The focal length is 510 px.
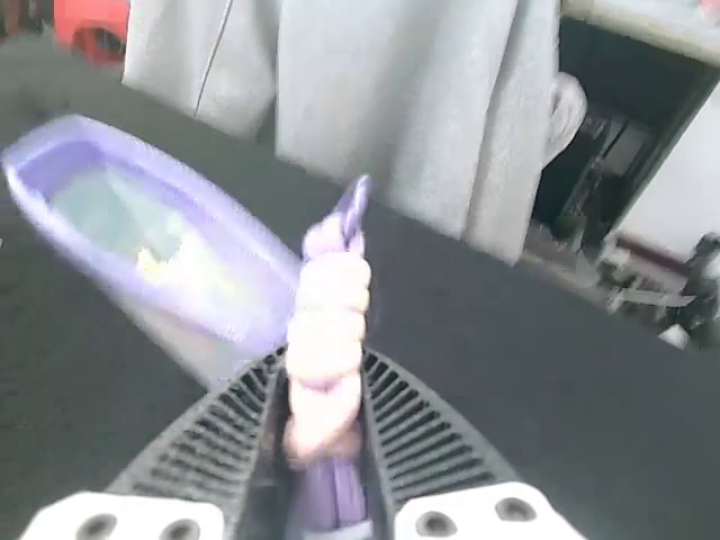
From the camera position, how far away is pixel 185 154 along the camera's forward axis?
0.50 metres

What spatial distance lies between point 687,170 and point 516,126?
1.13m

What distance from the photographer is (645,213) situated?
1.55 meters

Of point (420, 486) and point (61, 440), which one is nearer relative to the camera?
point (420, 486)

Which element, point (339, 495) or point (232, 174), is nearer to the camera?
point (339, 495)

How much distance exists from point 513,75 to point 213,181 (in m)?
0.35

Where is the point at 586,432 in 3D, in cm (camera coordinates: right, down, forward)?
(16.0, 11.5, 35.2)

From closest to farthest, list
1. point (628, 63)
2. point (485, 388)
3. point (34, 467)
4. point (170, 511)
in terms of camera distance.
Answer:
point (170, 511) → point (34, 467) → point (485, 388) → point (628, 63)

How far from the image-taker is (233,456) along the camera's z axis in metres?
0.09

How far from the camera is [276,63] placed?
66.3 centimetres

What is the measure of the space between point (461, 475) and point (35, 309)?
14.20 inches

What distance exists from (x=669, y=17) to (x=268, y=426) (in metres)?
1.57

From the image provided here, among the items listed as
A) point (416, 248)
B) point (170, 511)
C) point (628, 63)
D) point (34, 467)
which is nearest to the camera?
point (170, 511)

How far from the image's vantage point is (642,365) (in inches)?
15.75

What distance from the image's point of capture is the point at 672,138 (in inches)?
53.40

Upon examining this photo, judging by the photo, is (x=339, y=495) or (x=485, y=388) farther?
(x=485, y=388)

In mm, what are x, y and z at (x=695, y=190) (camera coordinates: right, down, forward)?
(973, -212, 1455)

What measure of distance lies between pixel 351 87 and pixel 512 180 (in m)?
0.23

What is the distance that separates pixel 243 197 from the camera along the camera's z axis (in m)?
0.47

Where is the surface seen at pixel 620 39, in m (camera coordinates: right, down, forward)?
(0.681, -0.575, 1.306)

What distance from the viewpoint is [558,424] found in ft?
1.16

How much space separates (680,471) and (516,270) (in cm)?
19.0

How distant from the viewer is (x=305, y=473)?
10.3 cm
